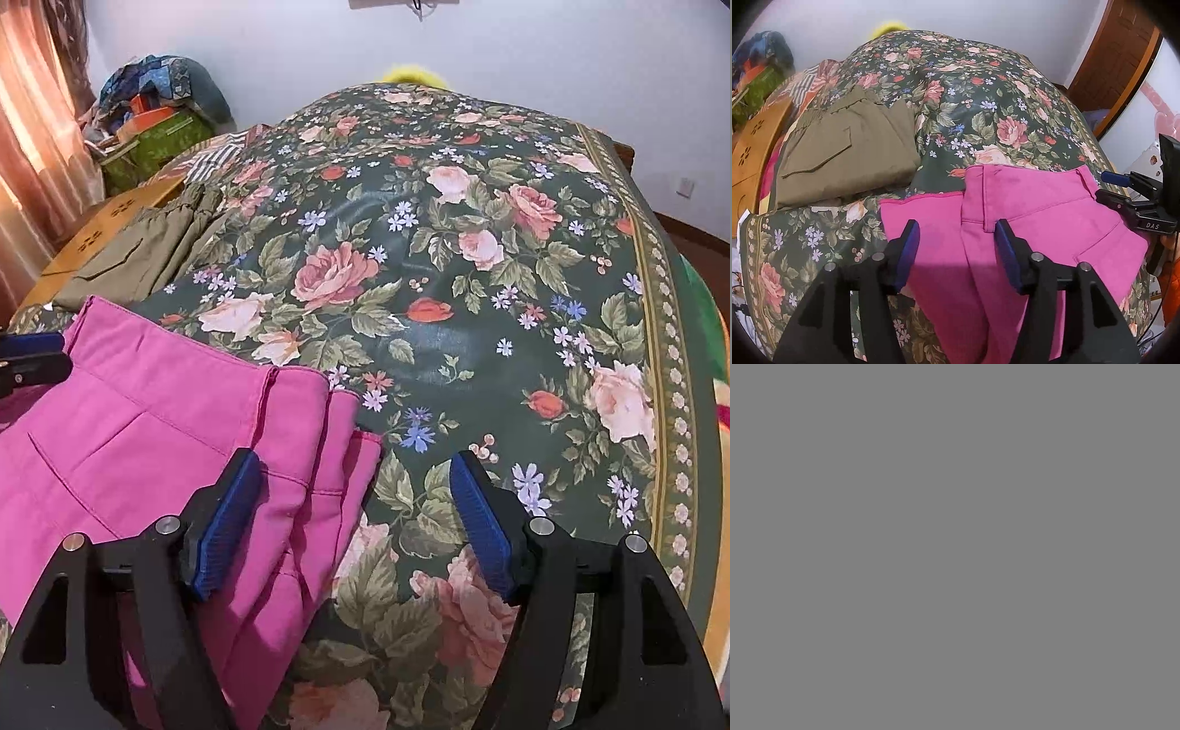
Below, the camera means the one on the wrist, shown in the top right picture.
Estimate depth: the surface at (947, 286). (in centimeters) It's 9.5 cm away.
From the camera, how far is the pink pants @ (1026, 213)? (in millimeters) 131 mm from the camera.
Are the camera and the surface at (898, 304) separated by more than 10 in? No
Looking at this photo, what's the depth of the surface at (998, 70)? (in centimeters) 31.1 cm or so.
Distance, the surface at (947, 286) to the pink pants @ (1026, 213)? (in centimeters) ~8.4 cm
